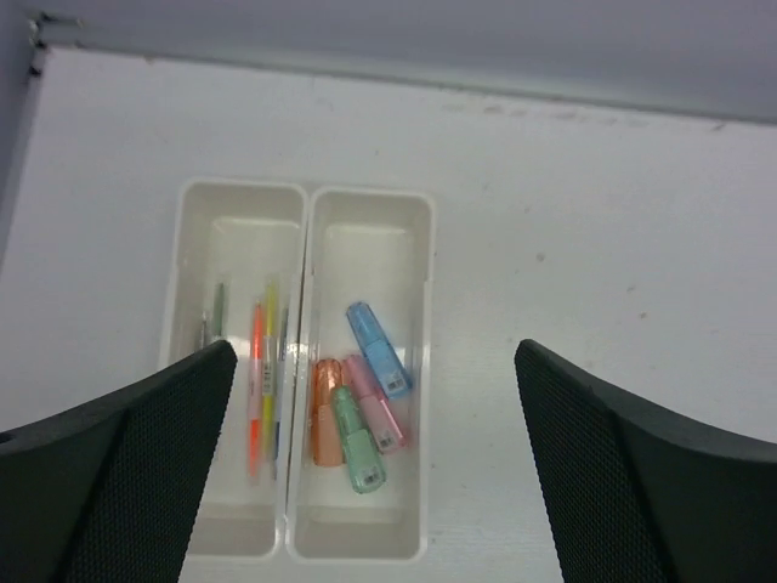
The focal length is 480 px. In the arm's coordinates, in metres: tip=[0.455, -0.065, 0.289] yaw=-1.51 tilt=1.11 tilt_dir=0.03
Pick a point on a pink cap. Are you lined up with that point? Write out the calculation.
Pink cap: pixel (366, 385)
Spot straight below the gripper: (357, 404)
Error right in the picture ≈ 0.006 m
Error up in the picture ≈ 0.015 m
Picture right, in the arm's axes = (cos(yaw), sin(yaw)) = (cos(-1.51), sin(-1.51)) = (0.061, -0.998)
Picture up, in the arm's axes = (-sin(yaw), cos(yaw)) = (0.998, 0.061)
Move = error right × picture right + error up × picture up = 0.006 × (0.061, -0.998) + 0.015 × (0.998, 0.061) = (0.015, -0.005) m
Goal = tip + move = (0.455, -0.065) + (0.015, -0.005) = (0.470, -0.070) m
Length of the move = √(0.015² + (-0.005)²) = 0.016 m
Lined up (within 0.02 m)? 0.016 < 0.02, so yes
